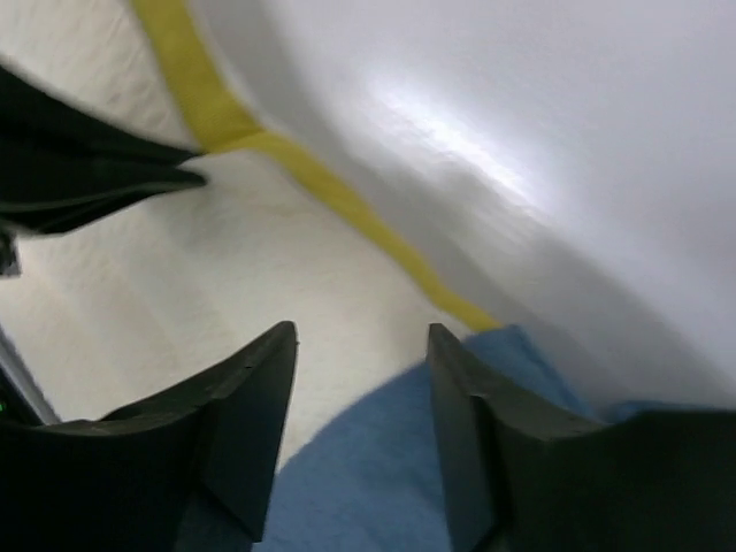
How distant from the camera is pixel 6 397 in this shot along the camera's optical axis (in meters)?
0.493

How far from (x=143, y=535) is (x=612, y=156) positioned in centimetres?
24.9

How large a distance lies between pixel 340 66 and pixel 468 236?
0.456 ft

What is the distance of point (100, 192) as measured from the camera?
0.594 feet

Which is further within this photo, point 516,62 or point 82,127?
point 516,62

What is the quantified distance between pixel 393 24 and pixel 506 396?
10.14 inches

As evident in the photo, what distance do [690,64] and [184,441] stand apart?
260 mm

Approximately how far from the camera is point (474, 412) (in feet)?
0.251

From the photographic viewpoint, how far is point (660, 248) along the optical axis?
228mm

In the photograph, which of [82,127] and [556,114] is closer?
[82,127]

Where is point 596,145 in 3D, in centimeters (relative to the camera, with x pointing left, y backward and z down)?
(-11.4, -23.5, -6.7)

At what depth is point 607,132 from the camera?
231mm

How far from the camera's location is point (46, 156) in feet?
0.527

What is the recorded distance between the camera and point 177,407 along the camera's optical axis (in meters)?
0.078

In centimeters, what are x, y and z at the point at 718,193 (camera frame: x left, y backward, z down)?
(-16.2, -21.3, -3.8)

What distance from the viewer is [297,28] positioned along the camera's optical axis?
0.986ft

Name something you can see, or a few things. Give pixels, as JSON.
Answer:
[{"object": "pillowcase", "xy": [368, 484]}]
